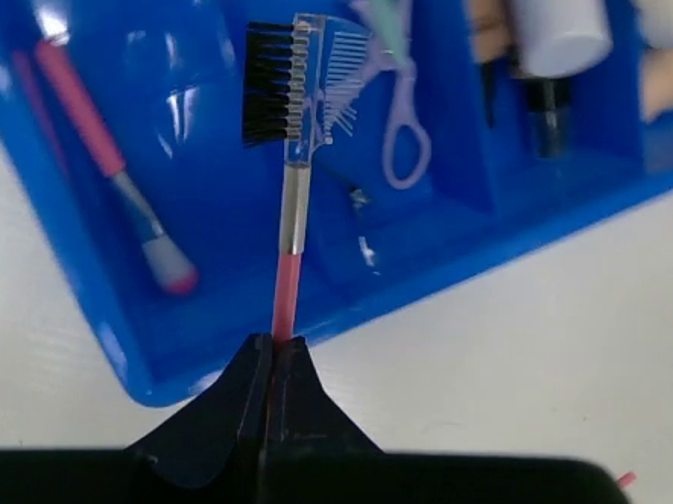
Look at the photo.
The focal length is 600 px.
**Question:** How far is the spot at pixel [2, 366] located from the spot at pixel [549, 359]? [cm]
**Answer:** 32.6 cm

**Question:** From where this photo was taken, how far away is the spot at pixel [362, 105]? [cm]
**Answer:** 29.1 cm

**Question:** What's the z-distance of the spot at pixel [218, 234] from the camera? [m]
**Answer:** 0.285 m

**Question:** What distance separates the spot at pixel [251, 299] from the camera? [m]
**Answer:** 0.259 m

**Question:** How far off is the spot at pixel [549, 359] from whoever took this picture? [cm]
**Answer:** 39.9 cm

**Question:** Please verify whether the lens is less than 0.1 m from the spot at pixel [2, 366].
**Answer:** no

